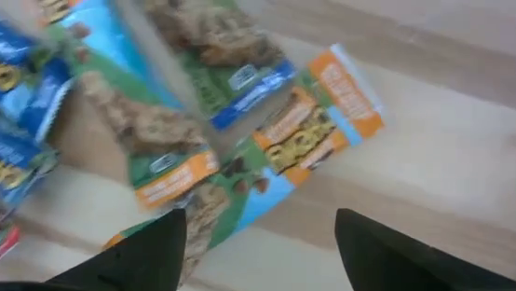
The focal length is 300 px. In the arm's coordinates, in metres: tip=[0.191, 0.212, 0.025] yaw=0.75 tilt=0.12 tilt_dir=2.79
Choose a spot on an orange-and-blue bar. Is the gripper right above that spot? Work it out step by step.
Orange-and-blue bar: pixel (307, 139)
Where the gripper would land: (259, 197)
Offset right in the picture ≈ 0.020 m
Offset up in the picture ≈ 0.026 m
Picture right, in the arm's axes = (cos(yaw), sin(yaw)) = (cos(0.75), sin(0.75)) = (0.732, 0.682)
Picture up, in the arm's axes = (-sin(yaw), cos(yaw)) = (-0.682, 0.732)
Move = offset right · picture right + offset up · picture up = 0.020 · (0.732, 0.682) + 0.026 · (-0.682, 0.732) = (-0.003, 0.033) m
Target = tip + move = (0.191, 0.212) + (-0.003, 0.033) = (0.188, 0.245) m
Distance to move = √((-0.003)² + 0.033²) = 0.033 m
Lined up (within 0.02 m)? 0.033 ≥ 0.02, so no
